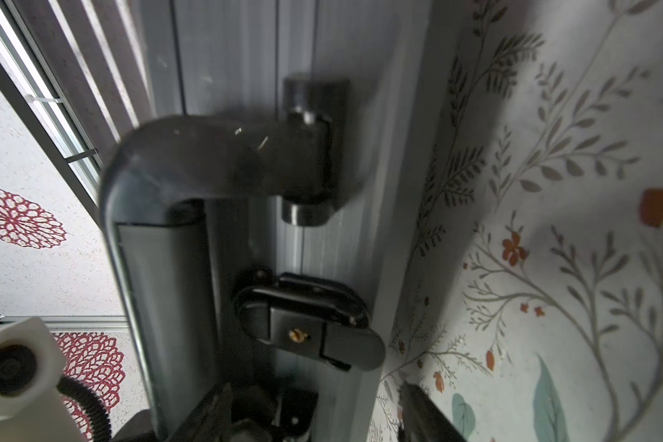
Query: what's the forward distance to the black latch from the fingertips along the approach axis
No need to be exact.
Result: The approach-axis offset between the TCP and the black latch is 16 mm.
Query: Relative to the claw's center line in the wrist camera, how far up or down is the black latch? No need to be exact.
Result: Seen from the wrist camera, the black latch sits off the gripper axis vertically, at 22 mm up.
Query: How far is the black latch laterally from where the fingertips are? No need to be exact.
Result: Relative to the jaws, the side-to-side position of the black latch is 4 mm to the left.
